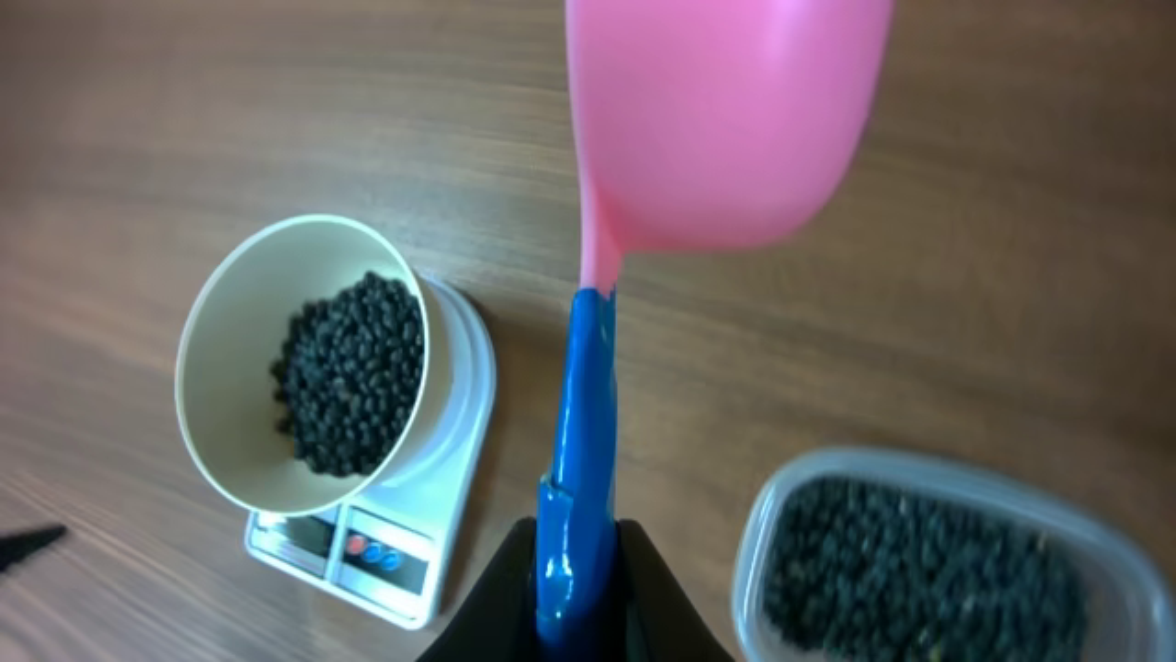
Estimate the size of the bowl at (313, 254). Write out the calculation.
Actual size ≈ 16.2 cm
Edge pixels: (245, 241), (367, 484)
Apparent size = sqrt((367 - 245)^2 + (484 - 241)^2) = 272 px
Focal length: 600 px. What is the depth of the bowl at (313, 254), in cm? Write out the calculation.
Distance = focal length * actual size / apparent size = 600 * 16.2 / 272 = 35.7 cm
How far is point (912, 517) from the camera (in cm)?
28.7
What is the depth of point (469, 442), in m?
0.378
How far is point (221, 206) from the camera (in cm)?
50.3
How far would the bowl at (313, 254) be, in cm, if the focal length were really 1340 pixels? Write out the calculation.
Distance = focal length * actual size / apparent size = 1340 * 16.2 / 272 = 79.8 cm
